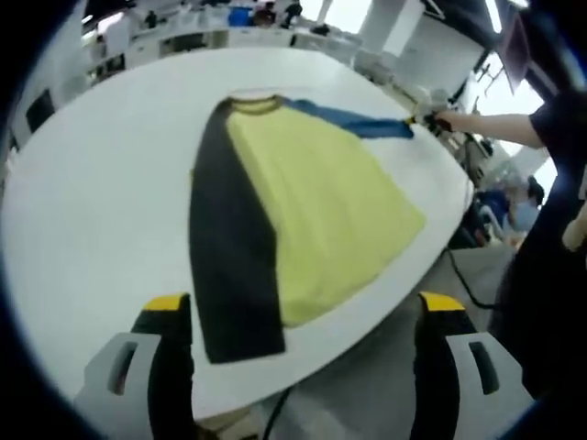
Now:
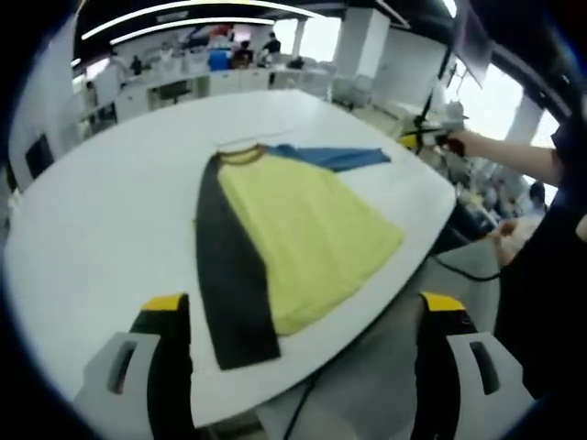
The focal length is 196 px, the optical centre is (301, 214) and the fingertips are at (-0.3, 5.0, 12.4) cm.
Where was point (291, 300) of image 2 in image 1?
[302, 281]
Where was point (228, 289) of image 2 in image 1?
[228, 259]
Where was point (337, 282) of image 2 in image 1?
[355, 264]
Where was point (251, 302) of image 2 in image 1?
[255, 280]
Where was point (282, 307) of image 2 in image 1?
[292, 290]
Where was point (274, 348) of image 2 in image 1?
[278, 341]
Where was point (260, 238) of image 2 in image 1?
[271, 198]
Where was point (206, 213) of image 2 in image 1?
[208, 161]
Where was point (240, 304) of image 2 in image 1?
[241, 281]
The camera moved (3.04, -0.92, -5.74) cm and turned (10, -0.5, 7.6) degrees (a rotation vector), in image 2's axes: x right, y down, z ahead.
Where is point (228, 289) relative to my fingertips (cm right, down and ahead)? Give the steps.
Same point in image 1: (228, 259)
Lens distortion: too large to triangulate
Depth: about 25.2 cm
Right of the camera: about -10.4 cm
Down from the camera: about 10.7 cm
From the fingertips = (right, down, depth) - fingertips = (-10.4, 10.7, 25.2) - (-0.3, 5.0, 12.4) = (-10.1, 5.7, 12.8) cm
Would the fingertips close on that exact spot? no
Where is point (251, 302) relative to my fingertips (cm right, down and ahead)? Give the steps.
Same point in image 1: (255, 280)
Lens distortion: too large to triangulate
Depth: about 24.7 cm
Right of the camera: about -7.0 cm
Down from the camera: about 12.1 cm
From the fingertips = (right, down, depth) - fingertips = (-7.0, 12.1, 24.7) - (-0.3, 5.0, 12.4) = (-6.7, 7.1, 12.3) cm
Would the fingertips close on that exact spot? no
